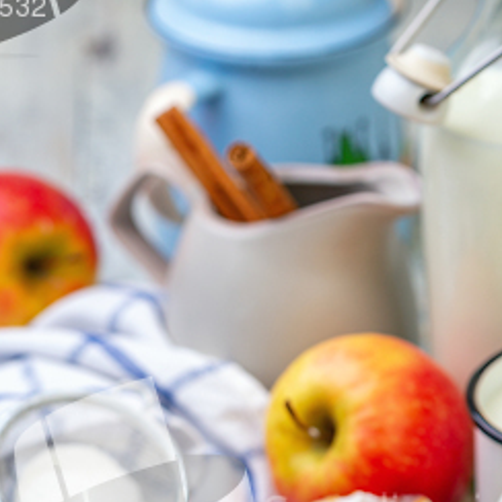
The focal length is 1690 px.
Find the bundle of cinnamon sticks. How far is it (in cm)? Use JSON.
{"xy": [229, 180], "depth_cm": 70.1}
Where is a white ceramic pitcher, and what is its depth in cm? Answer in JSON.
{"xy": [280, 264], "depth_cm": 69.3}
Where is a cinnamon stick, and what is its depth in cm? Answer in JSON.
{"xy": [208, 167], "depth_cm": 69.5}
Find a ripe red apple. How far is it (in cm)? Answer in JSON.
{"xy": [369, 422], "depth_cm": 63.3}
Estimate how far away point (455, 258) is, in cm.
65.4
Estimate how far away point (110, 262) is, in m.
0.856
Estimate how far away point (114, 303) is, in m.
0.759
